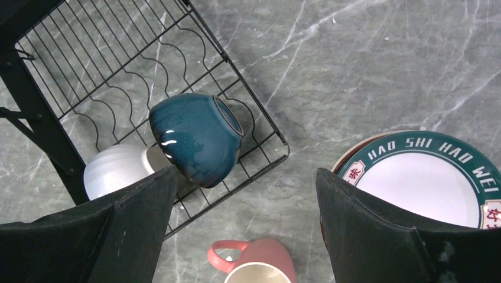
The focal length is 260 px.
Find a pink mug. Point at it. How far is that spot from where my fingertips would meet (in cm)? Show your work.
Where the fingertips would meet: pixel (245, 172), depth ≈ 14.9 cm
Pink mug: pixel (253, 262), depth ≈ 28.1 cm
Ahead = object depth − fingertip depth = 28.1 − 14.9 = 13.2 cm
Right of the fingertips ≈ 0.4 cm
Down from the fingertips ≈ 11.6 cm
Straight-line distance = √(ahead² + right² + down²) = √(13.2² + 0.4² + 11.6²) = 17.6 cm
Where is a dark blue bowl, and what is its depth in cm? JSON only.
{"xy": [195, 126], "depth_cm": 26.8}
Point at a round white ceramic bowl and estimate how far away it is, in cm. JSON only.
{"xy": [126, 162], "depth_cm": 29.7}
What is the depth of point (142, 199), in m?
0.104
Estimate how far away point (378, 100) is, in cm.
35.7
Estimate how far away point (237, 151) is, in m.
0.306
